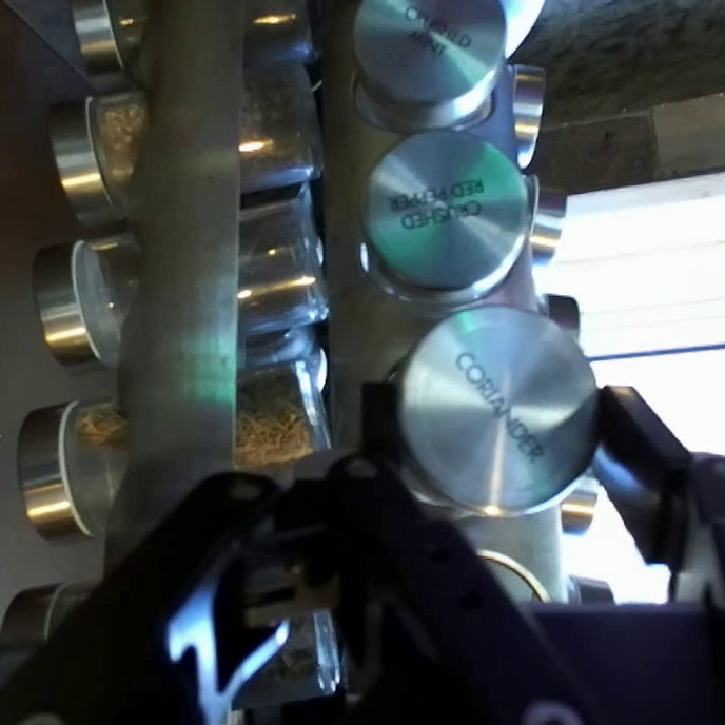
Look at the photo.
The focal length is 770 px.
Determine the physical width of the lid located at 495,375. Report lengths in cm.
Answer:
about 3.9 cm
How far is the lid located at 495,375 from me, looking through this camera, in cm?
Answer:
about 15.3 cm
